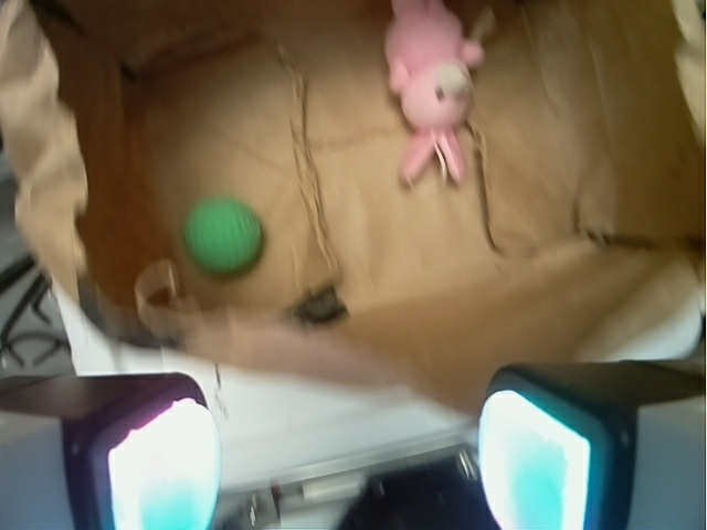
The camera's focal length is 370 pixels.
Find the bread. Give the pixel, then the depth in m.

not in frame

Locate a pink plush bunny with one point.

x=433, y=88

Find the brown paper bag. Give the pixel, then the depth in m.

x=464, y=277, 0.230 m

